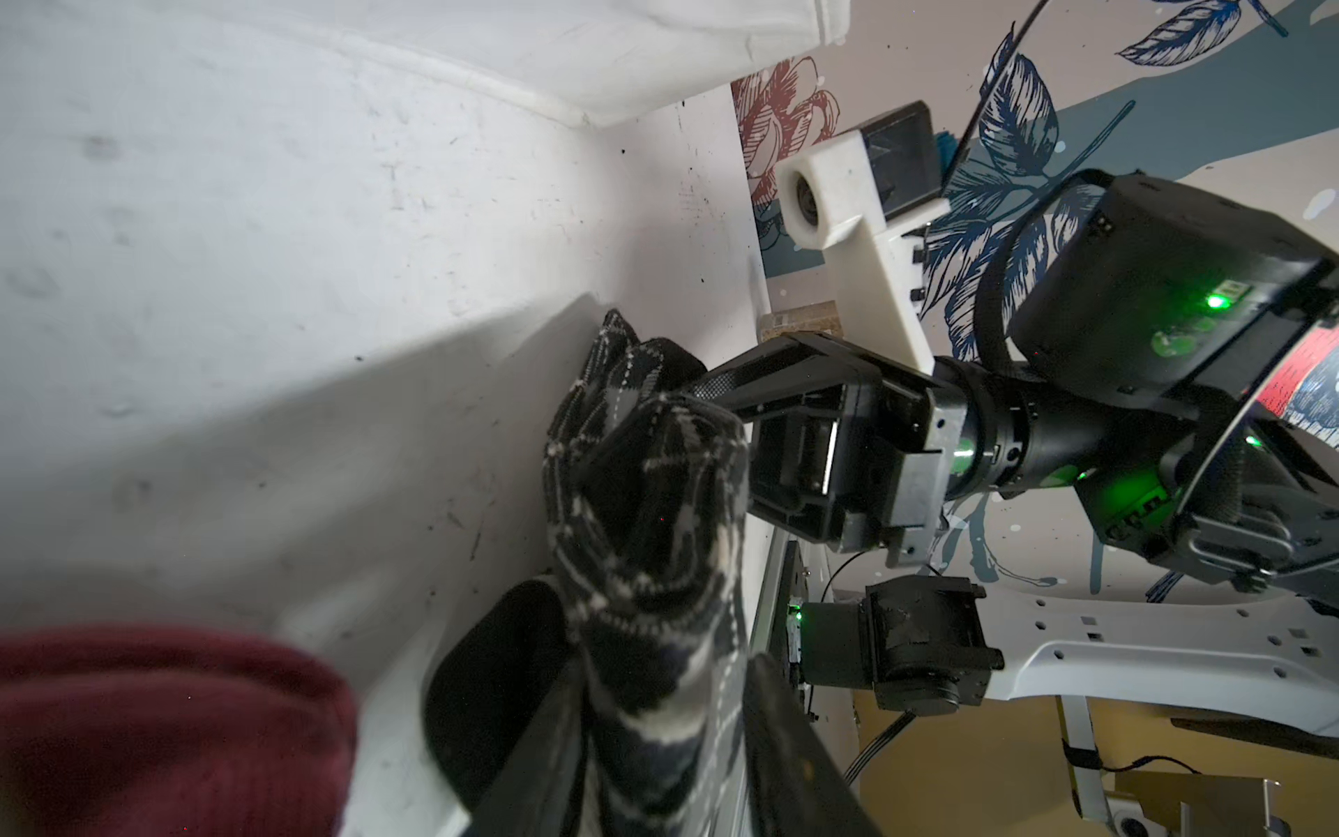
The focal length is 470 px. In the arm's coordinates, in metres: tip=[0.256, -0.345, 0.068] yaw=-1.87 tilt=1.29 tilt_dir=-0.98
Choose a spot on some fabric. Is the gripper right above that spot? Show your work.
Fabric: at (169, 730)
Going straight down, the gripper lands at: (482, 671)
Error right in the image ≈ -0.063 m
Error up in the image ≈ 0.000 m
Image right, in the arm's axes = (cos(yaw), sin(yaw)) = (cos(-1.87), sin(-1.87)) = (-0.295, -0.956)
Image up, in the arm's axes = (-sin(yaw), cos(yaw)) = (0.956, -0.295)
Move = error right × image right + error up × image up = -0.063 × (-0.295, -0.956) + 0.000 × (0.956, -0.295) = (0.019, 0.060) m
Goal = tip + move = (0.256, -0.345) + (0.019, 0.060) = (0.275, -0.285) m
Length of the move = √(0.019² + 0.060²) = 0.063 m
Lined up (within 0.02 m)? 0.063 ≥ 0.02, so no
